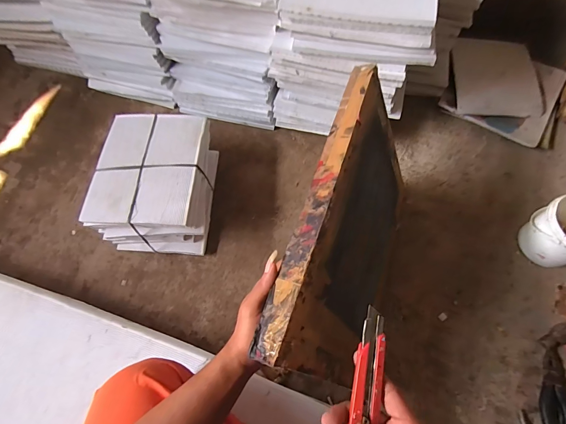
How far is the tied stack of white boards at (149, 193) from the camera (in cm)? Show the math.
Endpoints: (148, 114), (148, 252)
Real size ≈ 31.0 cm
Size in pixels = 252 − 114 = 138 px
Focal length ≈ 320 px
Depth = focal length × real size ÷ size in pixels = 320 × 31.0 ÷ 138 = 71.9 cm
